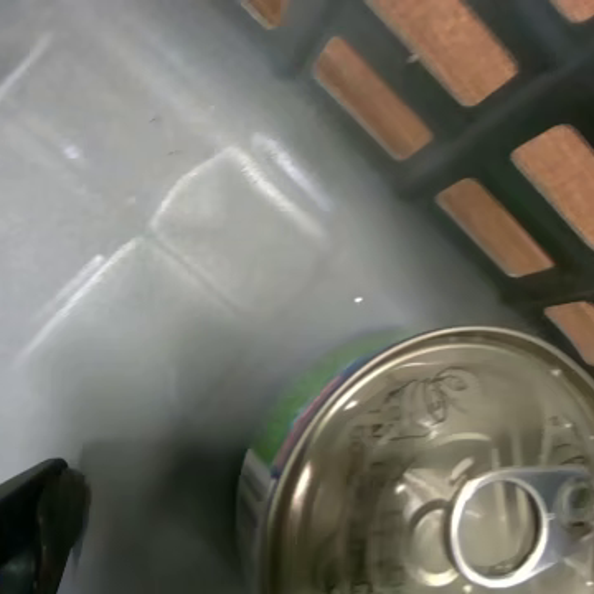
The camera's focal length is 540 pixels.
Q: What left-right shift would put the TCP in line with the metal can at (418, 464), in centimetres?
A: 1.3 centimetres to the right
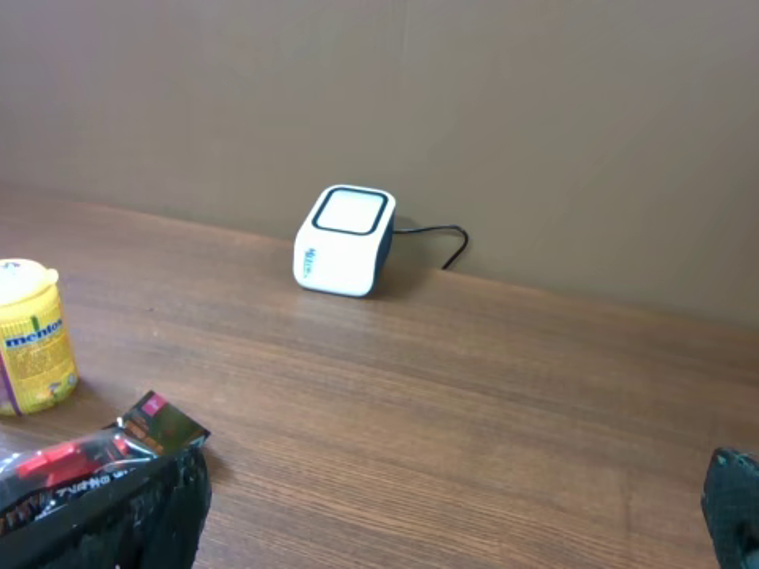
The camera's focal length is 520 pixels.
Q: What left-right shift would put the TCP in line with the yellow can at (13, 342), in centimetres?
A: 28.0 centimetres to the left
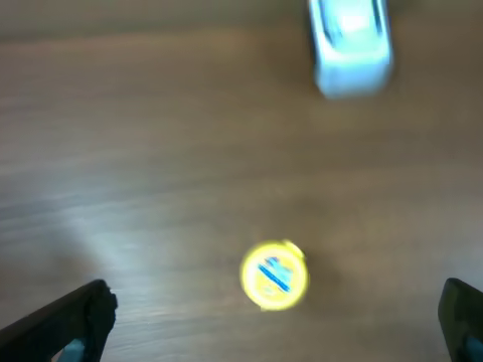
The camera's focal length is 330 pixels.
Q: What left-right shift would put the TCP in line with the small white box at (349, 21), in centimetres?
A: 8.6 centimetres to the right
